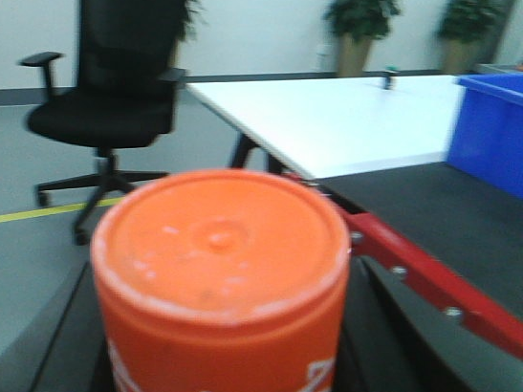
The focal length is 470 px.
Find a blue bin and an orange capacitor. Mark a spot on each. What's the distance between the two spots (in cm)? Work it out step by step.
Blue bin: at (490, 134), depth: about 86.4 cm
Orange capacitor: at (222, 264), depth: about 7.8 cm
Gap across the image: about 49.4 cm
Depth gap = 86.4 - 7.8 = 78.6 cm
Total distance = sqrt(gap across the image^2 + depth gap^2) = sqrt(49.4^2 + 78.6^2) = 92.8 cm
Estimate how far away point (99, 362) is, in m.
0.08
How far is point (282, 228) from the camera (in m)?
0.09
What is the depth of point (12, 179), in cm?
252.4
